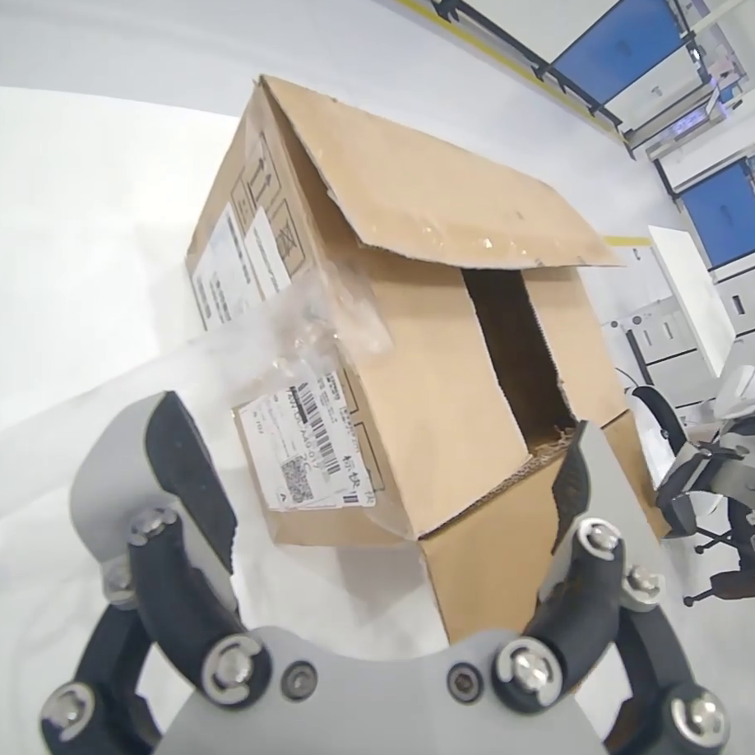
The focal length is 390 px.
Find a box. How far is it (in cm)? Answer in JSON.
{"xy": [446, 363], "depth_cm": 21.9}
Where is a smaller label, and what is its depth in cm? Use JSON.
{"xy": [299, 433], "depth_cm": 21.8}
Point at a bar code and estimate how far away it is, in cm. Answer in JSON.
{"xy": [328, 460], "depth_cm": 20.4}
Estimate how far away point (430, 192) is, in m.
0.22
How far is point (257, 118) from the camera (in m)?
0.19
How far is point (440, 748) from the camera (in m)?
0.05
